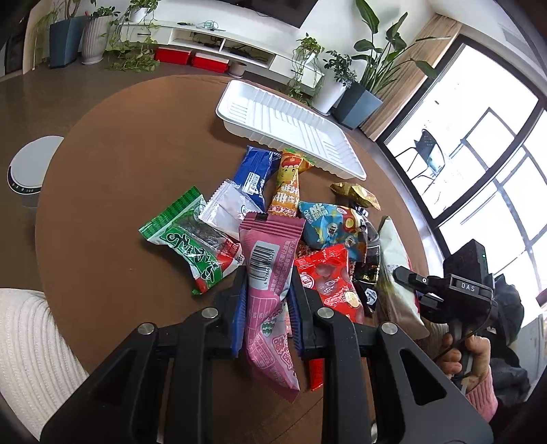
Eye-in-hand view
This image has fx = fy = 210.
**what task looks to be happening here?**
Looks like the packets are being picked up from the pile, probably to go in the white tray.

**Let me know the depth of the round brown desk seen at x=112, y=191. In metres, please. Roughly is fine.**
The round brown desk seen at x=112, y=191 sits about 0.15 meters away.

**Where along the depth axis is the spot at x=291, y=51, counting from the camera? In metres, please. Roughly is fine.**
Around 1.50 meters.

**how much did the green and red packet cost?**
Can't tell its price from the photo.

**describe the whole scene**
A round brown table holds a pile of colorful packets, with an empty white tray toward the back. Black gripper fingers reach in from the bottom, and a hand holding a second black device is at the right. Potted plants, a white shelf unit and a big window are in the background.

